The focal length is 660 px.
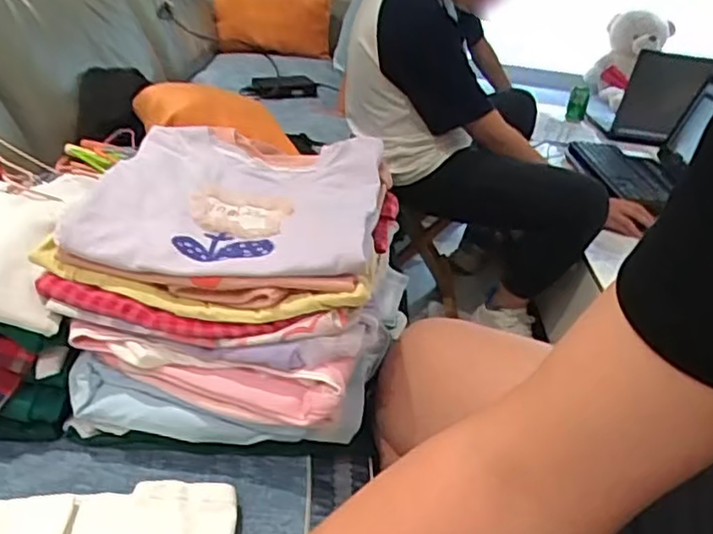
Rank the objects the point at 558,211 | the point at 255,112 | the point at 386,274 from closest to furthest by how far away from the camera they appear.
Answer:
the point at 386,274, the point at 255,112, the point at 558,211

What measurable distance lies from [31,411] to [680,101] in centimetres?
180.3

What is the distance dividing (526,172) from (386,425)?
890 mm

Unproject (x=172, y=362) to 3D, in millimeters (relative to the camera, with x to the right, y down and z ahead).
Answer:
(-169, 88, 608)

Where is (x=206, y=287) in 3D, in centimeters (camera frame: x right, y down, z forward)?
(-13.4, 1.8, 59.2)

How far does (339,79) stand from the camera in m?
1.794

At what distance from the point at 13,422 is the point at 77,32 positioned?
0.844 m

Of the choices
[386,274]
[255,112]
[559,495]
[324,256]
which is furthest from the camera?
[255,112]

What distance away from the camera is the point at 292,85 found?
1737 millimetres

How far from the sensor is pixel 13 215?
2.216 feet

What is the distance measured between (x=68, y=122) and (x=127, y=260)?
66.0 centimetres

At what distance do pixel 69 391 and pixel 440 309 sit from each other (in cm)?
117.8

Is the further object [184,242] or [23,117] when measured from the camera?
[23,117]

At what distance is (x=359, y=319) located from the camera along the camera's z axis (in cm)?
62.8

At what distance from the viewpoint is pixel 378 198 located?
75.1cm

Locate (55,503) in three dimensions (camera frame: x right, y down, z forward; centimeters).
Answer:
(-26.4, 20.7, 58.1)

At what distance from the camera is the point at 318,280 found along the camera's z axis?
0.583 metres

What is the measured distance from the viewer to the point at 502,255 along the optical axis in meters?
1.827

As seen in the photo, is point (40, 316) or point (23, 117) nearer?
point (40, 316)

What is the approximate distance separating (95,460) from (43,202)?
0.275 meters

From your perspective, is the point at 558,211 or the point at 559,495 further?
the point at 558,211

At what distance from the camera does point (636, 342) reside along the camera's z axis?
266 millimetres

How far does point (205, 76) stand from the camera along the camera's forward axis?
1.839m
